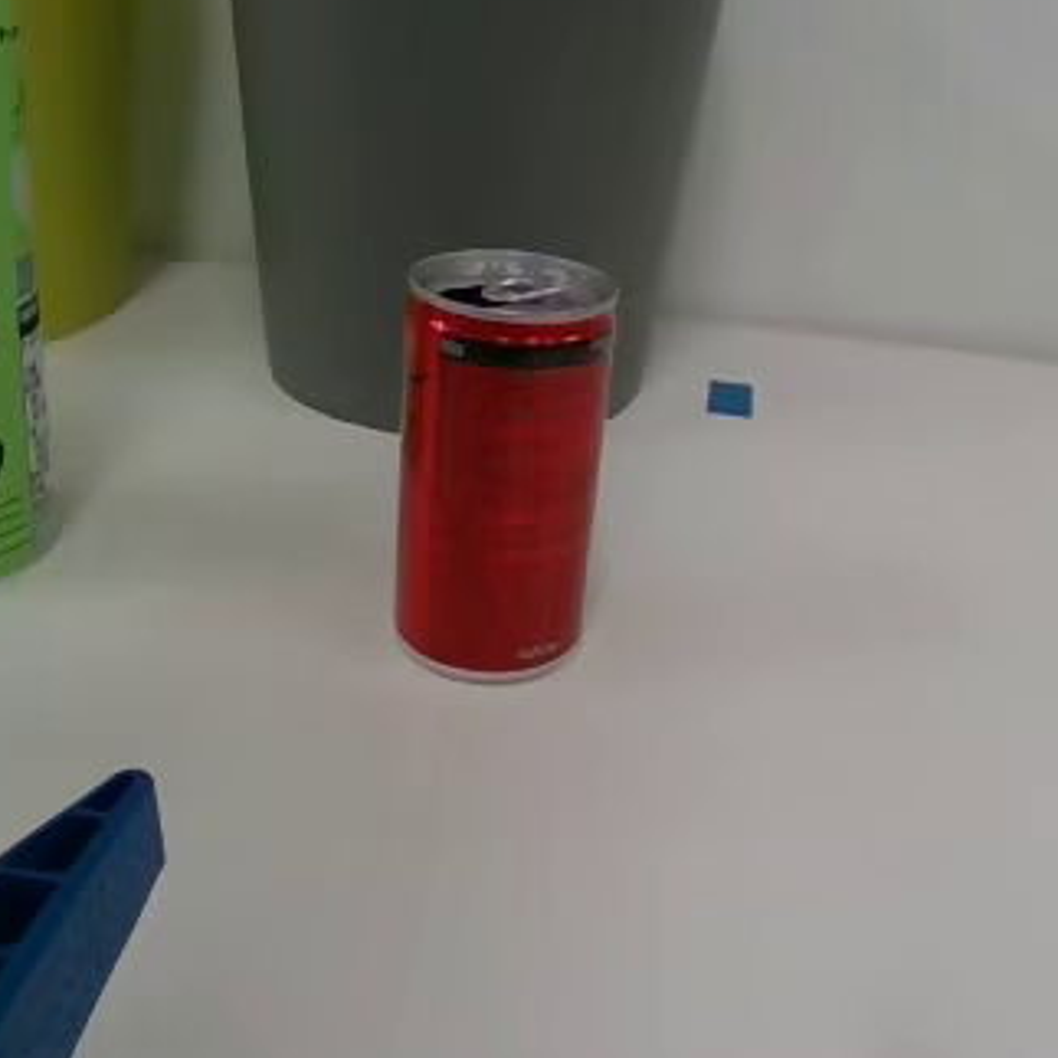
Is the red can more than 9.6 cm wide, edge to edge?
no
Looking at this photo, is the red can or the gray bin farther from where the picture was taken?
the gray bin
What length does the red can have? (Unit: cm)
11.3 cm
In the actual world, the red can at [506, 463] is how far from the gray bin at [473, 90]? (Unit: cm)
16.3 cm
